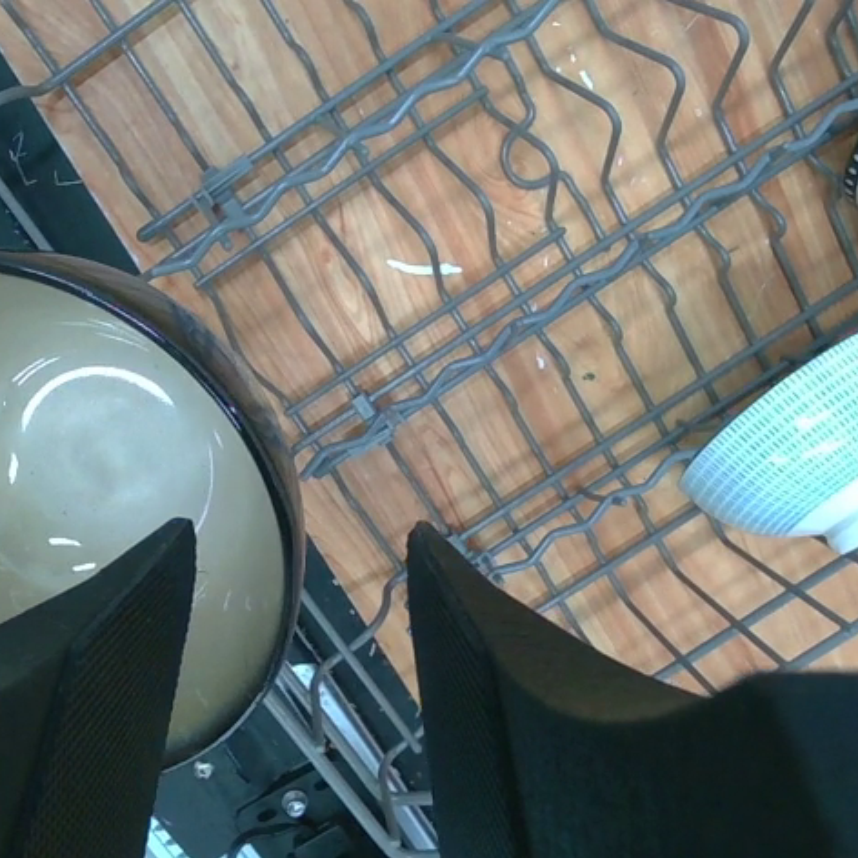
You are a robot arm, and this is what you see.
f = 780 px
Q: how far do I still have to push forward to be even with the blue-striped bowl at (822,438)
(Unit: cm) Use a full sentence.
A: The forward distance from the fingertips along the tool axis to the blue-striped bowl at (822,438) is 10.3 centimeters.
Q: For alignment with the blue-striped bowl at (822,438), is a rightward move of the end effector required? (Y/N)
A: Y
